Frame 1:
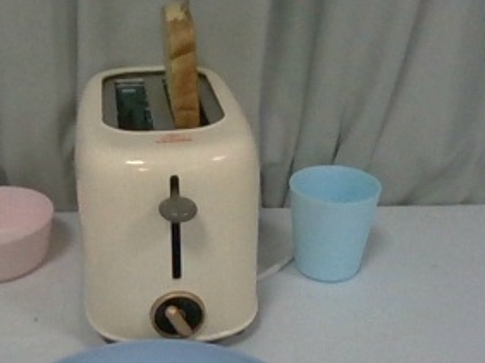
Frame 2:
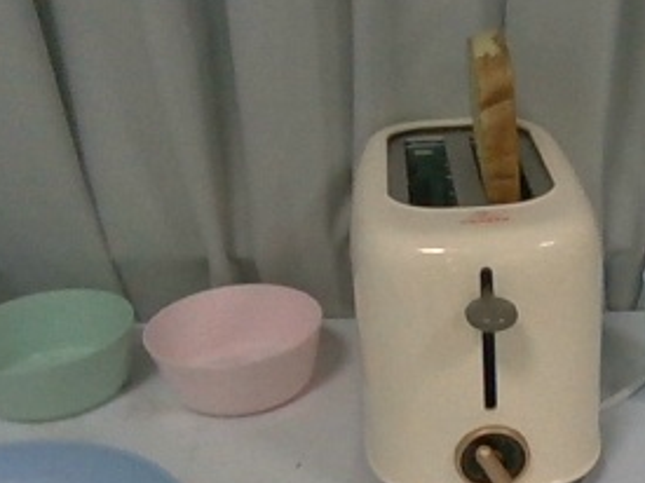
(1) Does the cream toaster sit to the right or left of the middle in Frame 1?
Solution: left
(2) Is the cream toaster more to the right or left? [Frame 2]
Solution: right
